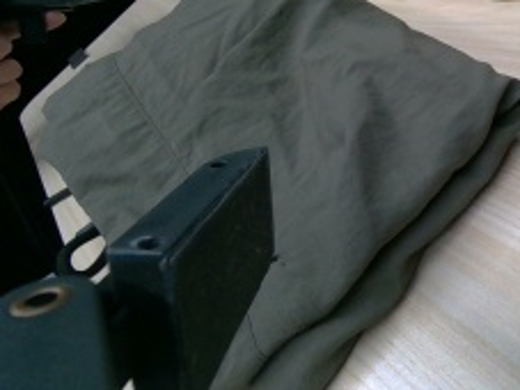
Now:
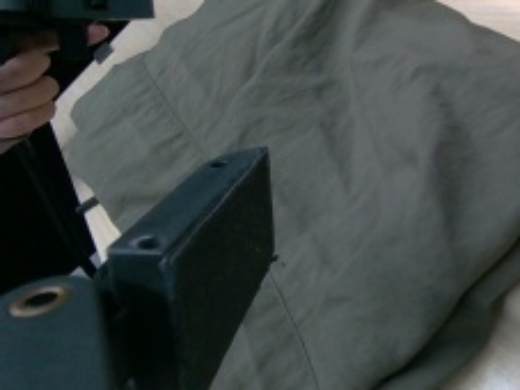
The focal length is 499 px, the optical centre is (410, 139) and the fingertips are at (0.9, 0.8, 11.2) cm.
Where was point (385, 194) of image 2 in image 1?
[322, 172]
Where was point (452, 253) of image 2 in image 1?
[368, 214]
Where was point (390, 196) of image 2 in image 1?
[325, 173]
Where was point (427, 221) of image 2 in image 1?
[348, 187]
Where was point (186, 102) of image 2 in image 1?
[152, 95]
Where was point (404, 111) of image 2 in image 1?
[339, 100]
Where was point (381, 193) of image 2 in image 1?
[319, 172]
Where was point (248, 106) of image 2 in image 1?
[207, 98]
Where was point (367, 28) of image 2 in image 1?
[318, 32]
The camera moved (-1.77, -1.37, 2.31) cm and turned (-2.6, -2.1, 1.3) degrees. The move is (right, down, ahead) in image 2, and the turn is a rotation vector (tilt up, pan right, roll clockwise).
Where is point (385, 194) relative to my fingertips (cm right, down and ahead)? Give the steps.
Same point in image 1: (322, 172)
Lens distortion: small
With the camera's turn undone = (322, 172) rotated by (2.6, 2.1, -1.3) degrees = (341, 151)
Disparity in x = 341 - 385 = -44 px
Pixels from centre = 341 - 410 = -69 px
Depth = (focal length · move right - pixels from centre · move ahead) / disparity = (499 · (-1.77) - (-69) · 2.31) / (-44) = (-883.23 - (-159.39)) / (-44) = -723.84 / (-44) = 16.5 cm
Right of the camera = (x - centre x) · depth / focal length = (385 - 410) · 16.5 / 499 = -0.8 cm
Down from the camera = (y - centre y) · depth / focal length = (194 - 139) · 16.5 / 499 = 1.8 cm
Offset = (right, down, depth) - fingertips = (-0.8, 1.8, 16.5) - (0.9, 0.8, 11.2) = (-1.7, 1.0, 5.3) cm
If I closed now, would that point be between the fingertips? no
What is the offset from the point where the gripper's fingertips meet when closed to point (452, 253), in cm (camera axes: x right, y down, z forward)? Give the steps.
Same point in image 1: (368, 214)
Lens distortion: small
With the camera's turn undone = (368, 214) rotated by (2.6, 2.1, -1.3) degrees = (388, 192)
Disparity in x = 388 - 452 = -64 px
Pixels from centre = 388 - 410 = -22 px
Depth = (focal length · move right - pixels from centre · move ahead) / disparity = (499 · (-1.77) - (-22) · 2.31) / (-64) = (-883.23 - (-50.82)) / (-64) = -832.41 / (-64) = 13.0 cm
Right of the camera = (x - centre x) · depth / focal length = (452 - 410) · 13.0 / 499 = 1.1 cm
Down from the camera = (y - centre y) · depth / focal length = (253 - 139) · 13.0 / 499 = 3.0 cm
Offset = (right, down, depth) - fingertips = (1.1, 3.0, 13.0) - (0.9, 0.8, 11.2) = (0.2, 2.2, 1.8) cm
If I closed now, would that point be between the fingertips? no
